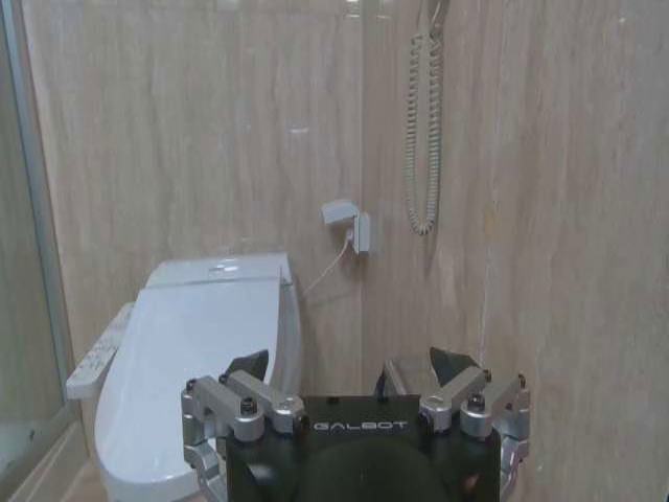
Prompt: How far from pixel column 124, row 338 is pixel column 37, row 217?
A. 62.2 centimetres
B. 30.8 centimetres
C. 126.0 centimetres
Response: A

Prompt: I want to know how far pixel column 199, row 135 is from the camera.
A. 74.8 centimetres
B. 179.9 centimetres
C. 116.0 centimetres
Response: C

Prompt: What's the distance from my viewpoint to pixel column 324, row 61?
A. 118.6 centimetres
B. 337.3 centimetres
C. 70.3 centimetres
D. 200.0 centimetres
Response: A

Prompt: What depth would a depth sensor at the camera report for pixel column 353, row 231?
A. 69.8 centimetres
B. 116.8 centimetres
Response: B

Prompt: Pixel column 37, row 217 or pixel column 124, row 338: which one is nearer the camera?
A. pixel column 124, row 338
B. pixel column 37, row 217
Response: A

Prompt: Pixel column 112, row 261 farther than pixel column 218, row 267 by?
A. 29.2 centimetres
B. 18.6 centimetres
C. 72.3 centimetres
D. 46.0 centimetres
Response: B

